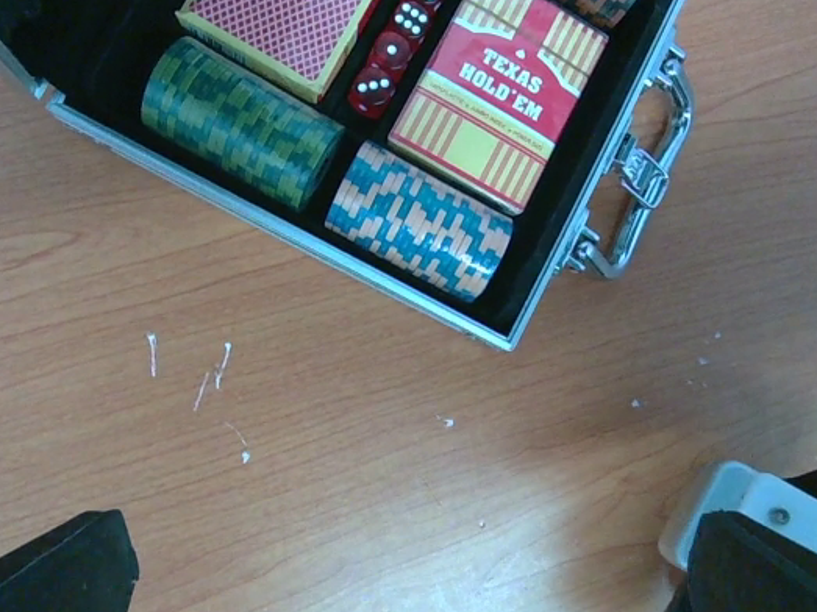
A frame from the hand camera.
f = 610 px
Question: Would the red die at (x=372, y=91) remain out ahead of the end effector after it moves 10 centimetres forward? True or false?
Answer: True

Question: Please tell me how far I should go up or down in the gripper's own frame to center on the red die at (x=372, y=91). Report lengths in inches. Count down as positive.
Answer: -2.1

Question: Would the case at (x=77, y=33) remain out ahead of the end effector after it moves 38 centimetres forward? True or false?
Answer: False

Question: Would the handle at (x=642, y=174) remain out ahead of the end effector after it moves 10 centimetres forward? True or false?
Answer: True

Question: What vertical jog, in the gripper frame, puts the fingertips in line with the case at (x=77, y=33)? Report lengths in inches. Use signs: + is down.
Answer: -3.0

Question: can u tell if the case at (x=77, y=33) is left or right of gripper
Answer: left

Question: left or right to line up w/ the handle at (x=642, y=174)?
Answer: right

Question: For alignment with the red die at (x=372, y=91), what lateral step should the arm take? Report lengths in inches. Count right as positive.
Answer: -0.6

